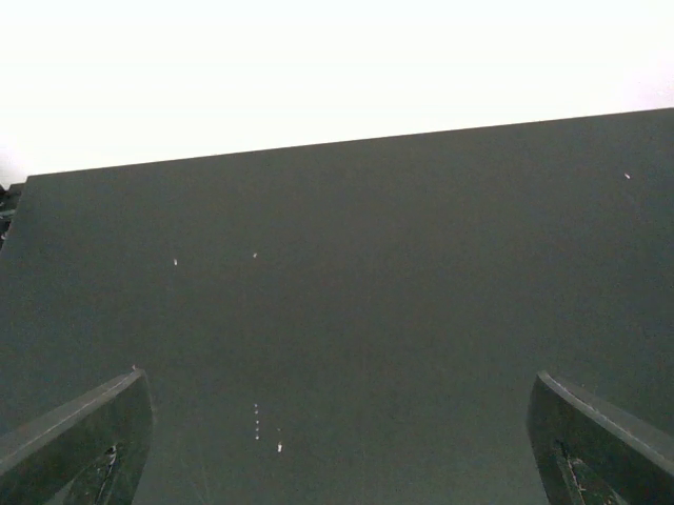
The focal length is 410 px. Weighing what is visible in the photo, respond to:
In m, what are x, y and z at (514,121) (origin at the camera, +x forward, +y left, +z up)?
(0.640, -0.275, 0.210)

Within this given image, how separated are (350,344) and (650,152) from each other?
0.547 metres

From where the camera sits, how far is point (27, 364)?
37.4 cm

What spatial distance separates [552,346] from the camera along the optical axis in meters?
0.399

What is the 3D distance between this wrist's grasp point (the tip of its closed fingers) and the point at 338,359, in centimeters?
29.7

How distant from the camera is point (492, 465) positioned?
331 millimetres

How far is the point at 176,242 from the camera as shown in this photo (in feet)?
1.542

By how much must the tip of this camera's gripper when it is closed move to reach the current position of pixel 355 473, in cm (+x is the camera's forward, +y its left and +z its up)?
(22.9, -1.3, -14.0)

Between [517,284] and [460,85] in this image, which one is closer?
[517,284]

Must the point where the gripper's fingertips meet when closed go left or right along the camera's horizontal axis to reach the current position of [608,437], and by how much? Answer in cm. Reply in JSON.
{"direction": "right", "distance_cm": 4.4}

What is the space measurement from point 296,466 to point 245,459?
0.041 metres

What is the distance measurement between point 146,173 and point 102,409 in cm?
52.9

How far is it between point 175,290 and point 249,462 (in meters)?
0.191

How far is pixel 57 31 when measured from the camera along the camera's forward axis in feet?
1.382

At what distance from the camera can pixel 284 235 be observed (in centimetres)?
48.0

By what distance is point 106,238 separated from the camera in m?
0.471

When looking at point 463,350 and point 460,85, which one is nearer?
point 463,350

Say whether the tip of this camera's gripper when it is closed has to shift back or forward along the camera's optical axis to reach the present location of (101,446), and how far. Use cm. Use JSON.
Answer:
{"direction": "back", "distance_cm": 1.9}

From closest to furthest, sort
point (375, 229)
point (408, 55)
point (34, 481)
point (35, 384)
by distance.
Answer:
1. point (34, 481)
2. point (35, 384)
3. point (375, 229)
4. point (408, 55)

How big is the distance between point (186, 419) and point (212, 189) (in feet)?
0.939

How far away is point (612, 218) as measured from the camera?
1.681 ft

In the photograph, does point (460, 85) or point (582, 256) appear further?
point (460, 85)

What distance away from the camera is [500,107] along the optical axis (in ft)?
2.013

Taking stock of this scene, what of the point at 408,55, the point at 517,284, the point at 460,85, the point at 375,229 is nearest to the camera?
the point at 517,284

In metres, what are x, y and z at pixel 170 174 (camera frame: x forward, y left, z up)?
(0.542, 0.221, 0.108)

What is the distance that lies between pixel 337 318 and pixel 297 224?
135mm

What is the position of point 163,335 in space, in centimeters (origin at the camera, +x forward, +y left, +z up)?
(39.6, 16.8, -7.6)
